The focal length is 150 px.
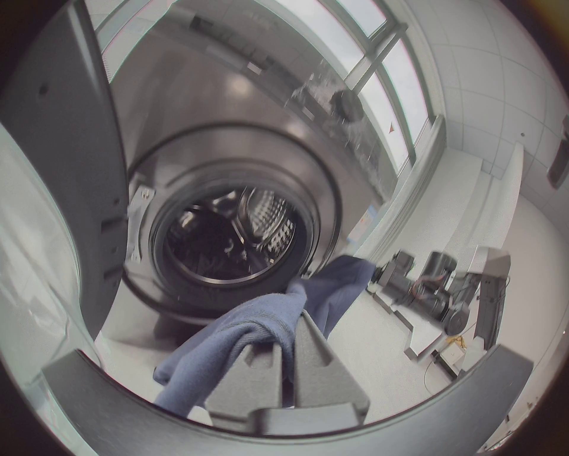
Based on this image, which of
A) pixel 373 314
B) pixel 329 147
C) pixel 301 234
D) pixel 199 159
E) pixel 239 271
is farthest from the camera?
pixel 373 314

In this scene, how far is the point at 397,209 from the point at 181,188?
6.999 ft

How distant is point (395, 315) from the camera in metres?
1.836

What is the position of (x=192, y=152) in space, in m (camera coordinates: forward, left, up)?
(0.166, 0.117, 0.094)

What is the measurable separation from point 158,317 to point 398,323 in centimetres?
261.2

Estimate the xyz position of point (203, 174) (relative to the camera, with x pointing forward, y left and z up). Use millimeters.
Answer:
(185, 109, 71)

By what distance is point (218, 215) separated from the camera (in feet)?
1.688

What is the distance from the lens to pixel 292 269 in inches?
14.67

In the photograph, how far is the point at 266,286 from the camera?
392mm

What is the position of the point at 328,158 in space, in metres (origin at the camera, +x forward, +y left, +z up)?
(0.244, -0.075, 0.117)

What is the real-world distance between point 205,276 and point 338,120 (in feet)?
1.585

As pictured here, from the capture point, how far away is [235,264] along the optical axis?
50.2 centimetres

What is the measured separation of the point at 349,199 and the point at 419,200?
2.468 meters

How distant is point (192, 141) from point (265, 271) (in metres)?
0.364

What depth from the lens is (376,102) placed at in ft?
3.463

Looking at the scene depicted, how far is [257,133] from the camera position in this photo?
0.185m

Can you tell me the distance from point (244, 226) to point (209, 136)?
0.434 m

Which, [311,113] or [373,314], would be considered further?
[373,314]

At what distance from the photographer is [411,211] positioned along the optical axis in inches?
73.23

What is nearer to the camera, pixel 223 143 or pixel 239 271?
pixel 223 143

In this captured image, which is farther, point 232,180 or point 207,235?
point 207,235

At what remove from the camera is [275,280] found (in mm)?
392

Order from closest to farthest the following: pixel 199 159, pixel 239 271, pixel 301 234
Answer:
pixel 199 159 → pixel 301 234 → pixel 239 271
